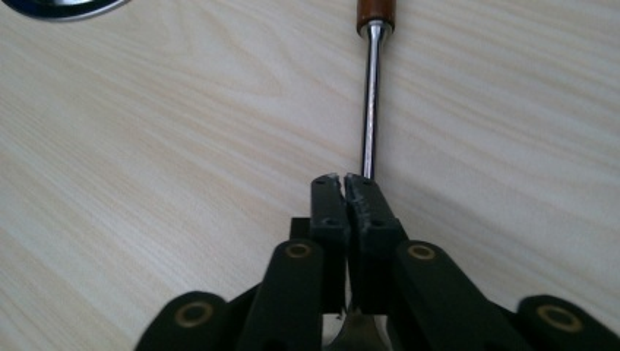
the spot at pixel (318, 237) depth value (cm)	7.4
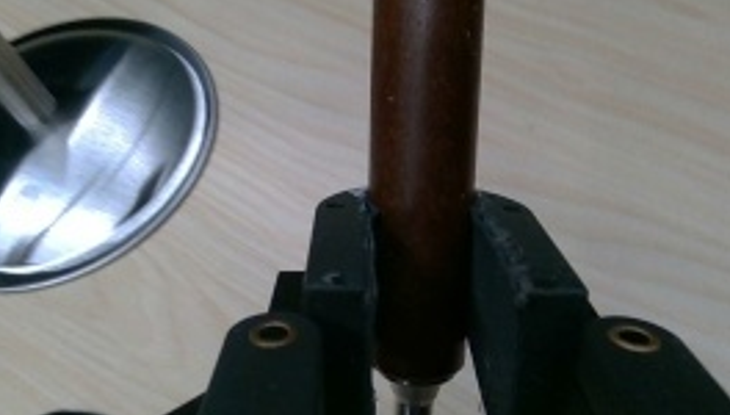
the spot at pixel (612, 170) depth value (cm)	23.2
